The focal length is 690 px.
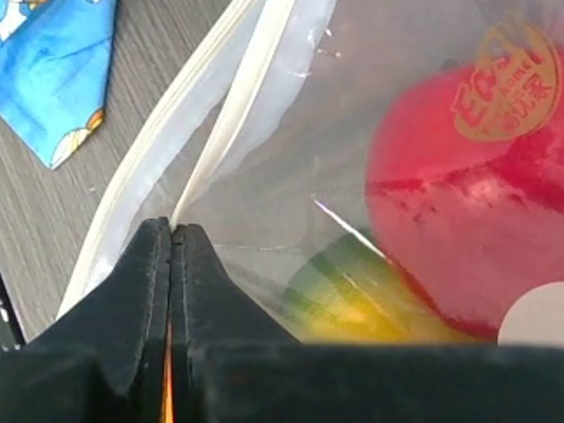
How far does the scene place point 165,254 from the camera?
0.400 ft

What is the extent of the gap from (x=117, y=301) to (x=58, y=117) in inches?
10.13

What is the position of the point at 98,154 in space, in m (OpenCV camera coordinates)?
(-0.091, -0.028, 0.333)

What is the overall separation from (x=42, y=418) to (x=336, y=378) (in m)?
0.015

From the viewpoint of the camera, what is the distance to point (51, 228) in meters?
0.341

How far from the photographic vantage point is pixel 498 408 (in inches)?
1.41

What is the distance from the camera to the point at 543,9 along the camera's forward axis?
275mm

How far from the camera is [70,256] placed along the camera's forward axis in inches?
13.32

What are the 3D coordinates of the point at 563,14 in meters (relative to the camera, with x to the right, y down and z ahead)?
(0.107, -0.076, 0.274)

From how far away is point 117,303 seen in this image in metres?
0.097

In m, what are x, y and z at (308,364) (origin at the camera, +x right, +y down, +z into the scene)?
(0.001, 0.008, 0.036)

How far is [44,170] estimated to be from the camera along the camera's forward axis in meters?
0.342

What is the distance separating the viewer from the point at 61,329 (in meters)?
0.087

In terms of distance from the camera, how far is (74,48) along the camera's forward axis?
323 millimetres
